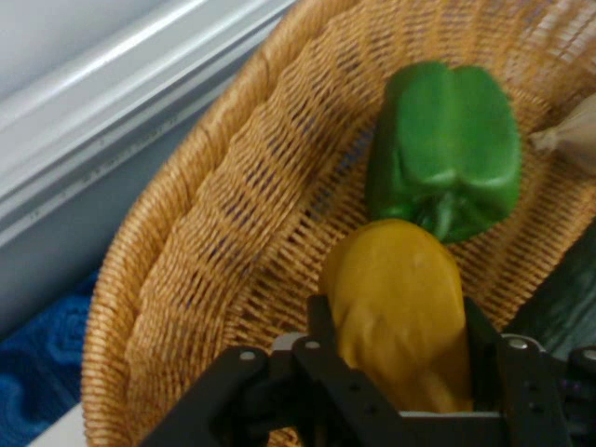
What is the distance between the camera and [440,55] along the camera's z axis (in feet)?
0.996

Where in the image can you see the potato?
[399, 312]

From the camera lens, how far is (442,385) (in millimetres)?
146

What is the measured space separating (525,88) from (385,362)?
221mm

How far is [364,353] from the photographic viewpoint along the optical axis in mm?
152

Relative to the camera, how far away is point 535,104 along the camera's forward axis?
0.312m

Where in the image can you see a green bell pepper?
[452,150]

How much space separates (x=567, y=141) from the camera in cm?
29.4

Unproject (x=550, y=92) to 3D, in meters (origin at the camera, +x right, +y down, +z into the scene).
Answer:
(0.137, -0.071, 0.310)

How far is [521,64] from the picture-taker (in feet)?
1.016

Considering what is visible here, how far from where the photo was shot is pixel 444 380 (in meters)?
0.147

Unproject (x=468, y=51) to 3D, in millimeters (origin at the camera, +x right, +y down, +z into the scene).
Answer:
(92, -93, 307)

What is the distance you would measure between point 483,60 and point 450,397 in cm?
21.9

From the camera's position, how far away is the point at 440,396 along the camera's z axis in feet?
0.476

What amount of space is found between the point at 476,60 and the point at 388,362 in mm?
214
